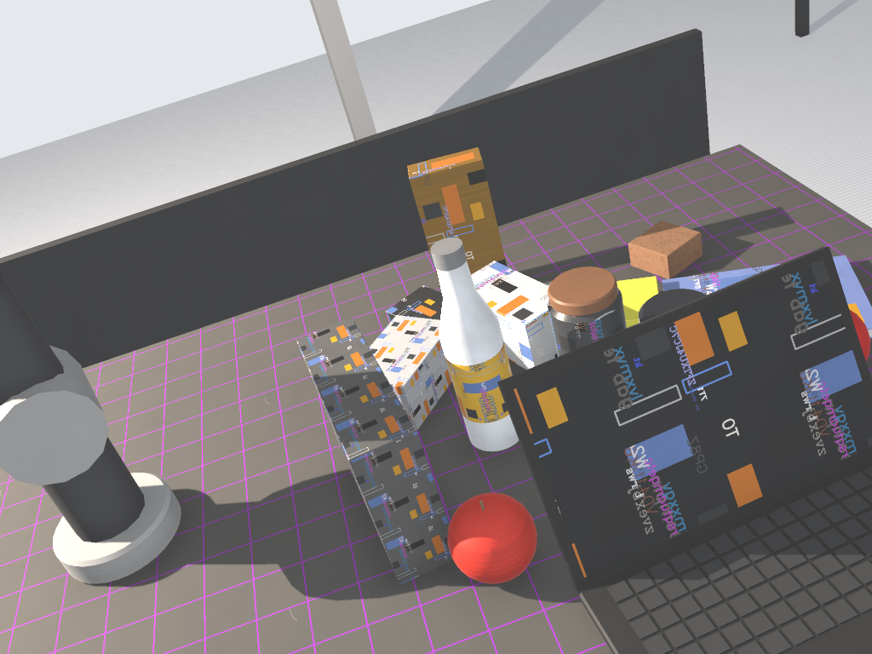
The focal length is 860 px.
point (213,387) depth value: 1111 mm
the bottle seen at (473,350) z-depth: 815 mm
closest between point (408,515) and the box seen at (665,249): point (408,515)
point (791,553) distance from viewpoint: 693 mm
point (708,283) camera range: 1010 mm
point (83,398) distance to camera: 782 mm
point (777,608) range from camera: 658 mm
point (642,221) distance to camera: 1183 mm
